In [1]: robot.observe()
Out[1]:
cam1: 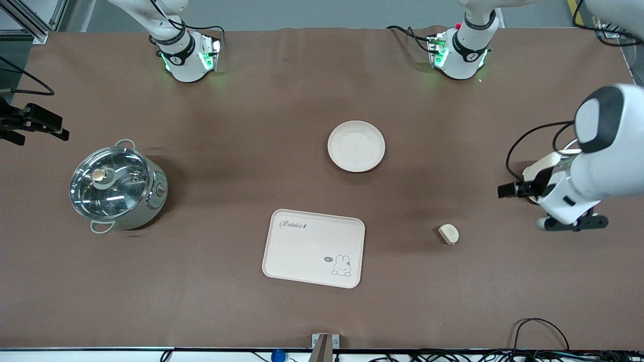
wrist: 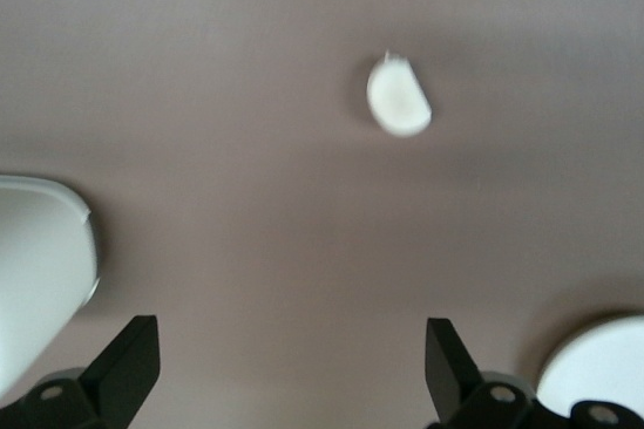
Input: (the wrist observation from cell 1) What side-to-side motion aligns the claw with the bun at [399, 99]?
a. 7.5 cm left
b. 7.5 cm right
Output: b
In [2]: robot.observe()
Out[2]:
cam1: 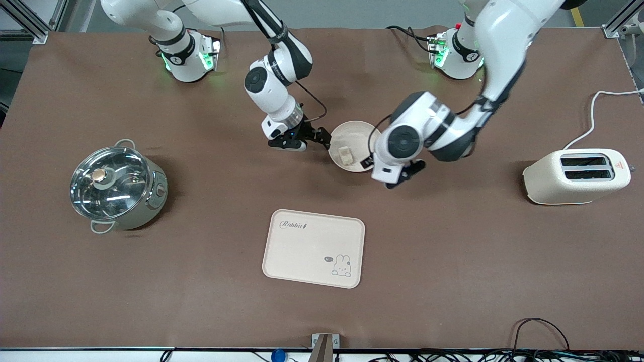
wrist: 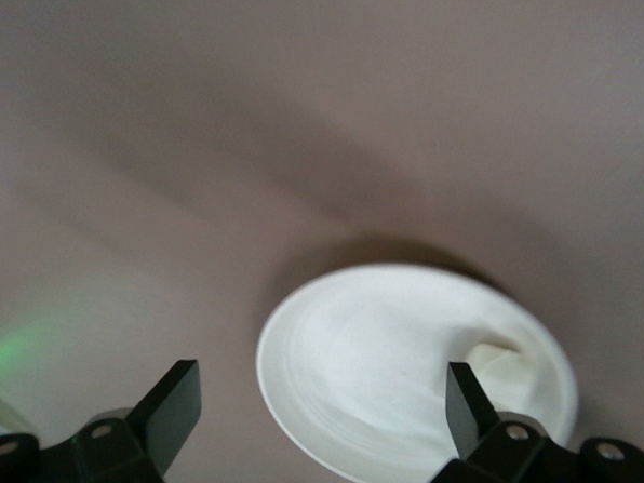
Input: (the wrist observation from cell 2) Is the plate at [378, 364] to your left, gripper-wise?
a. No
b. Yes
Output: a
